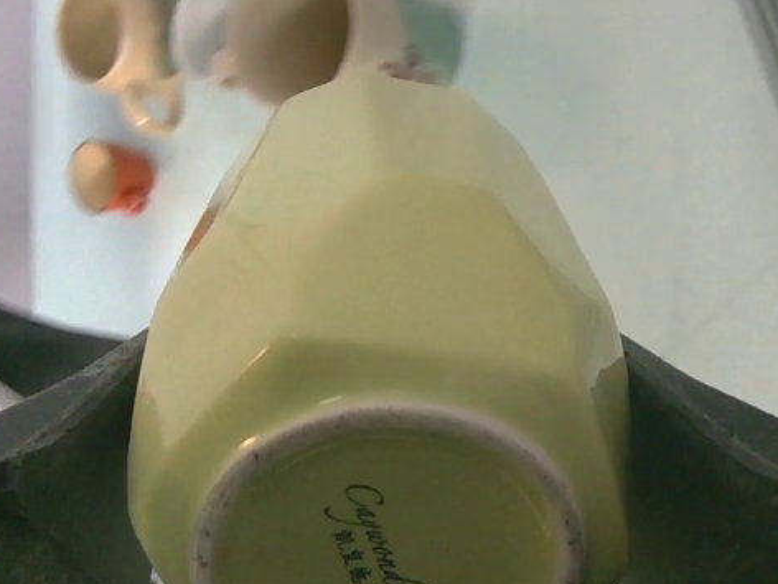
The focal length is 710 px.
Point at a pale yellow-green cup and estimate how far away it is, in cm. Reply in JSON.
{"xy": [383, 406], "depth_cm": 7.9}
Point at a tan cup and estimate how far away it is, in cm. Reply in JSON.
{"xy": [111, 22], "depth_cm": 57.5}
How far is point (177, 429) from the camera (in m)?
0.09
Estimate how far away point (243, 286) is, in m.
0.09
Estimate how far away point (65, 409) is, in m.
0.09
